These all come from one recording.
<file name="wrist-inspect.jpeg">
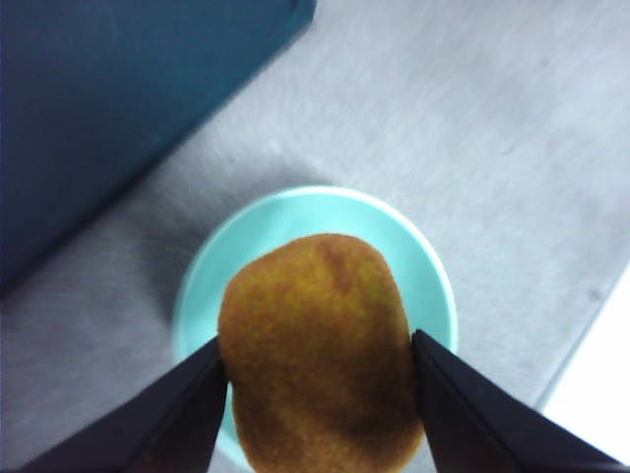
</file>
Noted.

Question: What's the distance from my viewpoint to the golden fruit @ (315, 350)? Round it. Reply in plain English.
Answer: Roughly 10 centimeters from the viewpoint.

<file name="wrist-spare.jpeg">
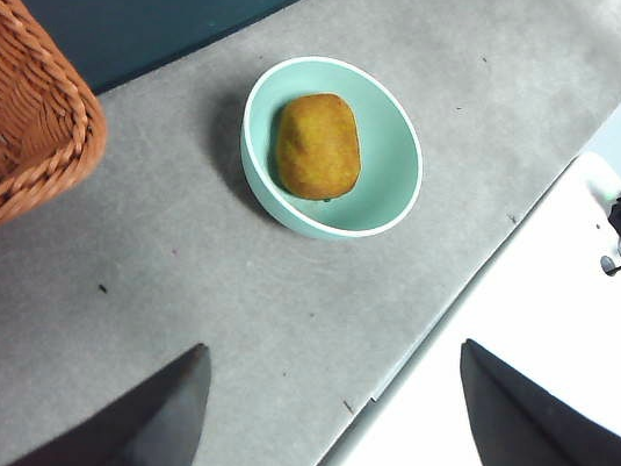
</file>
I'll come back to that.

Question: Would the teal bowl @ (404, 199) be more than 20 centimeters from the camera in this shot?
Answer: yes

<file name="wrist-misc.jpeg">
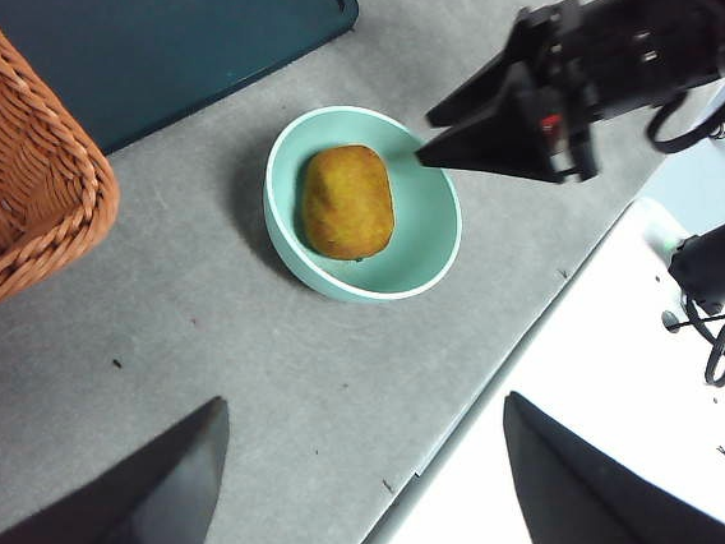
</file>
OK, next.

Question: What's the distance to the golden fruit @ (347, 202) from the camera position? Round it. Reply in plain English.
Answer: Estimated at 33 centimeters.

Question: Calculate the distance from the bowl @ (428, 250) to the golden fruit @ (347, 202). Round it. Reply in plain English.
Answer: The distance is about 6 centimeters.

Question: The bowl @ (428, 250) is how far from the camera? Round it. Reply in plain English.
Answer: Maybe 35 centimeters.

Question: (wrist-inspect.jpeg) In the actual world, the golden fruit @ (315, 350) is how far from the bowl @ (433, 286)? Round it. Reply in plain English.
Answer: roughly 13 centimeters

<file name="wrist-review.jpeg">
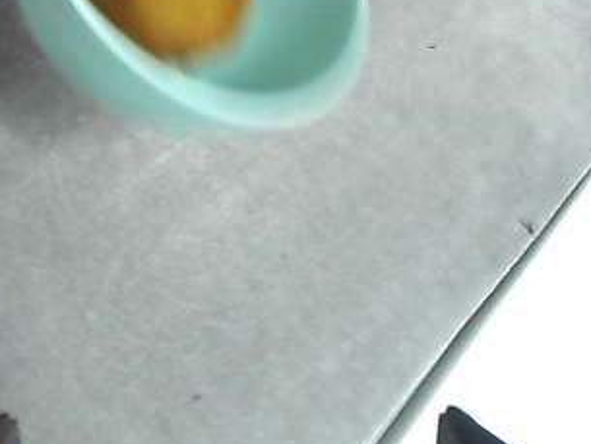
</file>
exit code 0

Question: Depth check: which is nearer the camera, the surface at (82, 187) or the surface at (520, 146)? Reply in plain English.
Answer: The closer one is the surface at (82, 187).

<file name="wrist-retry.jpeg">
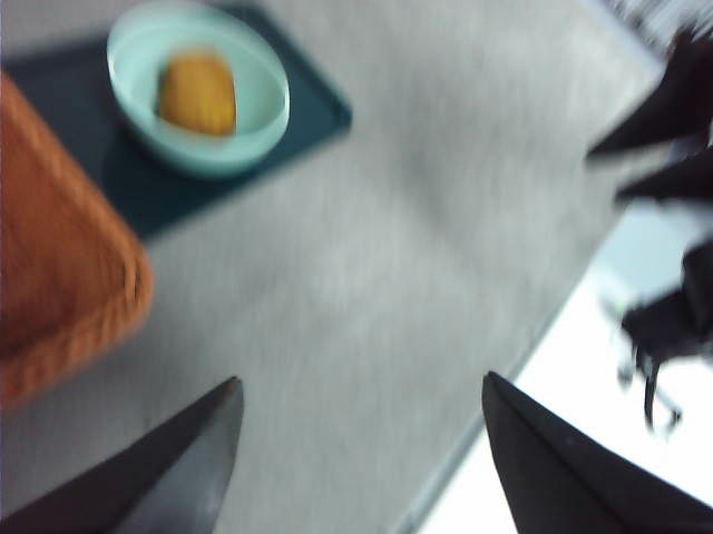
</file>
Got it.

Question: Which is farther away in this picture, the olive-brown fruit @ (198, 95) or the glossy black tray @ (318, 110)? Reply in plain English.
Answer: The glossy black tray is the farther one.

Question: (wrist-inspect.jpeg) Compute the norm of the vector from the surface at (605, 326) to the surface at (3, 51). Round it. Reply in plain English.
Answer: 38 centimeters

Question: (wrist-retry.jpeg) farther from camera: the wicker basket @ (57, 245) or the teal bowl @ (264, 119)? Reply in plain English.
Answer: Looks like the teal bowl.

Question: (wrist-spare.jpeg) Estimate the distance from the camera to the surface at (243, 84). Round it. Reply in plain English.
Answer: The depth is 37 centimeters.

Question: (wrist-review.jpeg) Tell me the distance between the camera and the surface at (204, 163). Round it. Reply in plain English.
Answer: Looks like 37 centimeters.

